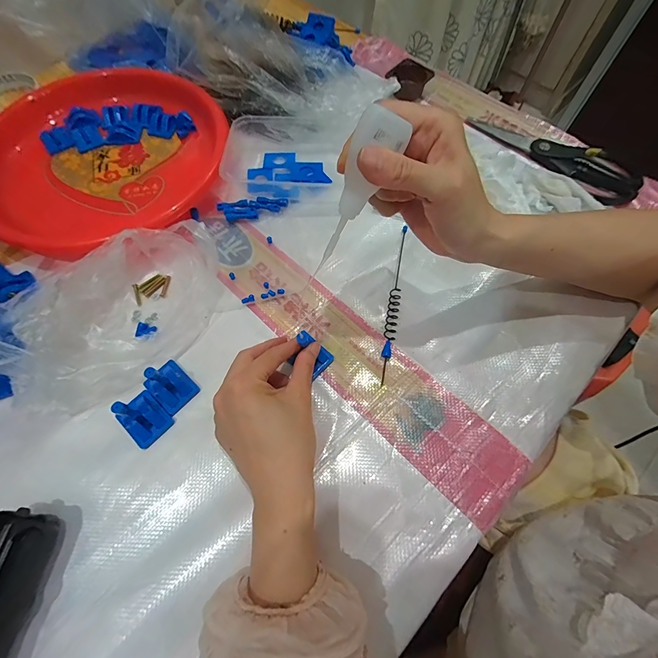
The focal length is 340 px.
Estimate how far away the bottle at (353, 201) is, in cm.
23.0
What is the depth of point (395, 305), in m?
0.35
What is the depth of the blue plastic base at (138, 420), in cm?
29.1
